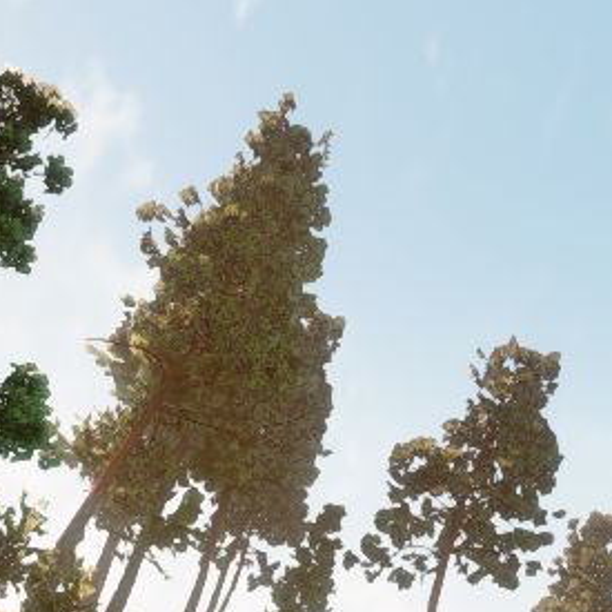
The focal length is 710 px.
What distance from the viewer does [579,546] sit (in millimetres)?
68445

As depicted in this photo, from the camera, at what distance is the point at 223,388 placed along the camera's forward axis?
58.7m

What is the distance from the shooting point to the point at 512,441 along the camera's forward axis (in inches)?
2257

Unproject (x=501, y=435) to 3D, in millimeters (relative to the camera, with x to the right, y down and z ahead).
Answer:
(14403, 10149, 55283)

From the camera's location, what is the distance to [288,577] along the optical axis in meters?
51.5

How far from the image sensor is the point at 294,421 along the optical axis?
2467 inches

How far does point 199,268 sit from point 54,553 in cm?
2141

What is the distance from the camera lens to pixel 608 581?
66354mm

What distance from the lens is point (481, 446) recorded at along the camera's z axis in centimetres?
6156

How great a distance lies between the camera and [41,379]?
1552cm

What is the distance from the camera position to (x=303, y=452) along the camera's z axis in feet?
215

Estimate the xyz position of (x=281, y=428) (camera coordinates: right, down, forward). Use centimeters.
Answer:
(-226, 1093, 6161)

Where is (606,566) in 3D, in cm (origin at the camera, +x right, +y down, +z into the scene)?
(2696, 2402, 6561)
